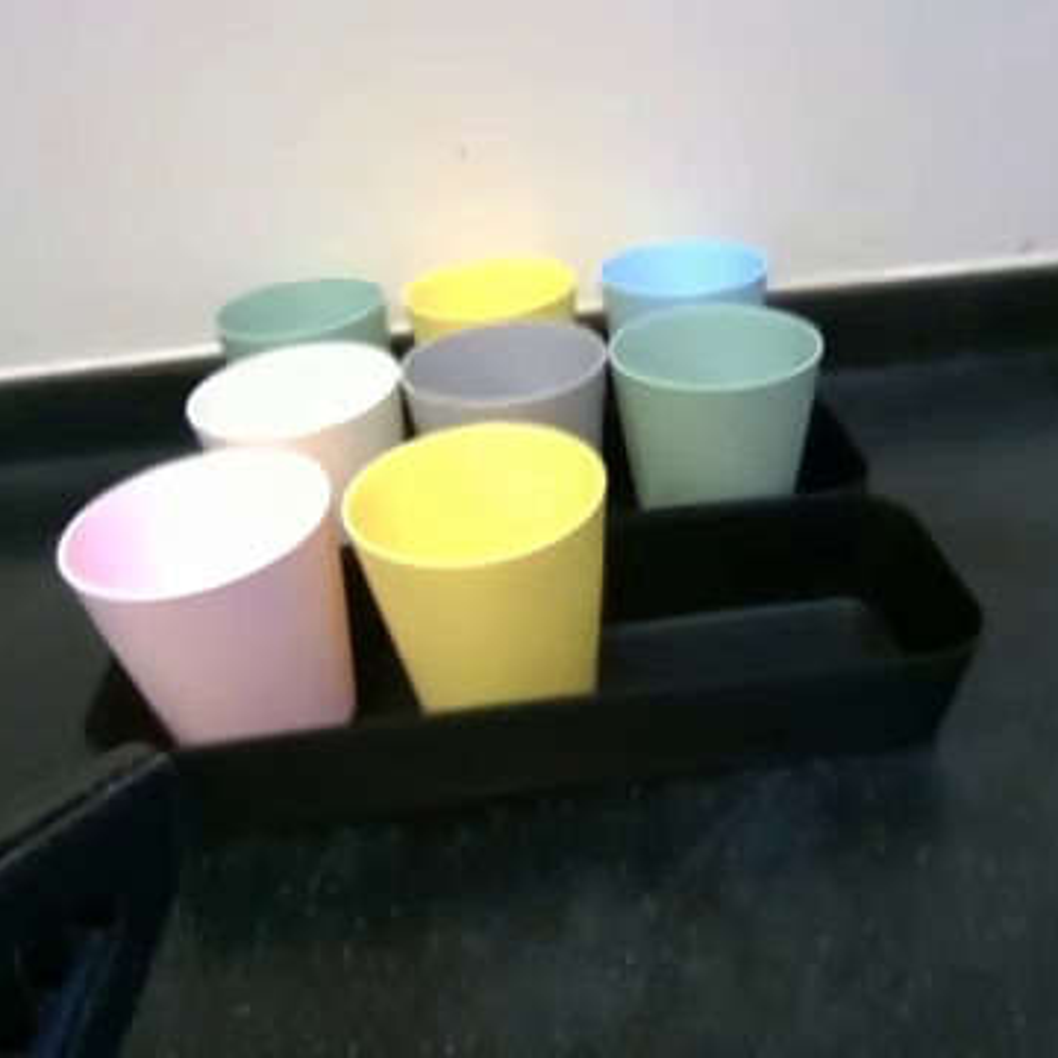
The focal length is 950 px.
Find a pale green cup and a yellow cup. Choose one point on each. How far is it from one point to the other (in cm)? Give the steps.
Pale green cup: pixel (709, 362), depth ≈ 41.7 cm
Yellow cup: pixel (474, 504), depth ≈ 32.1 cm
Offset across the image ≈ 11.2 cm
Depth offset = 41.7 − 32.1 = 9.6 cm
Distance = √(offset across the image² + depth offset²) = √(11.2² + 9.6²) = 14.8 cm
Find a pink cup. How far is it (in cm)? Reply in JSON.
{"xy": [233, 515], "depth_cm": 31.8}
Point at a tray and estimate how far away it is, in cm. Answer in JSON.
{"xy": [789, 603], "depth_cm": 36.4}
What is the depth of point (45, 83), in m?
0.476
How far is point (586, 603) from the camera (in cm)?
28.2
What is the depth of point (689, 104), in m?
0.502
